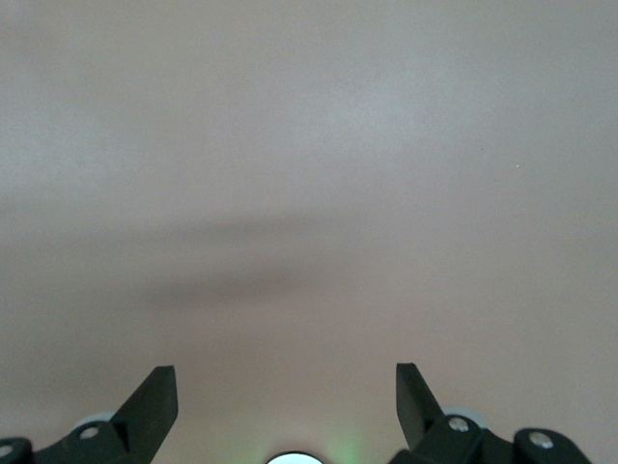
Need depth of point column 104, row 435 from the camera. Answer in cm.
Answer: 10.5cm, roughly.
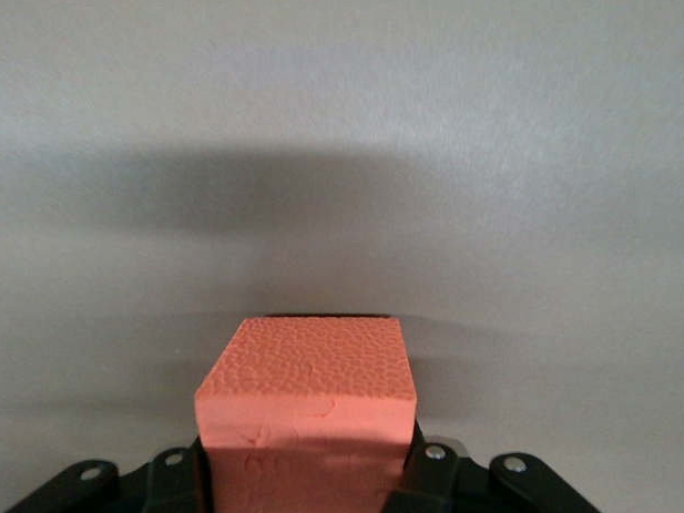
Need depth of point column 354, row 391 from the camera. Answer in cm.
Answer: 11.5cm, roughly.
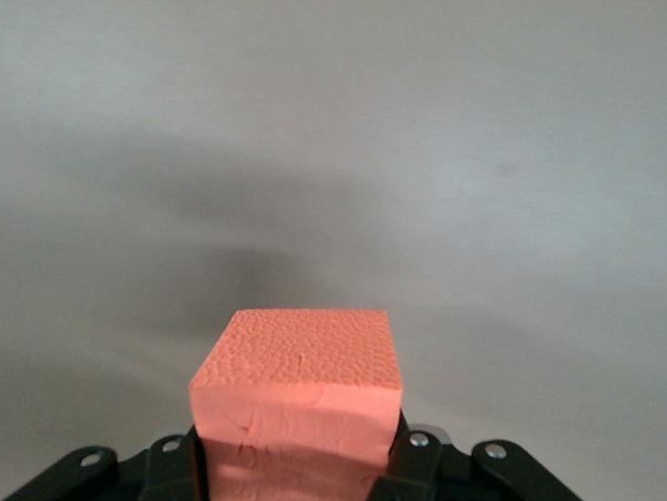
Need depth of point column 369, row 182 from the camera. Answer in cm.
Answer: 28.9cm, roughly.
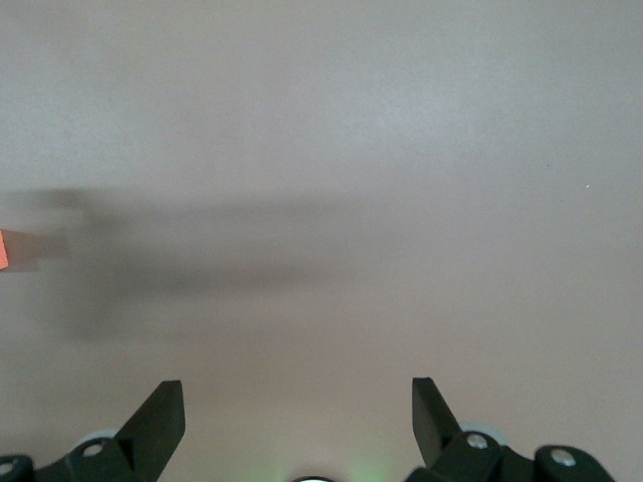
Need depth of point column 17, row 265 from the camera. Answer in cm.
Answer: 64.3cm, roughly.
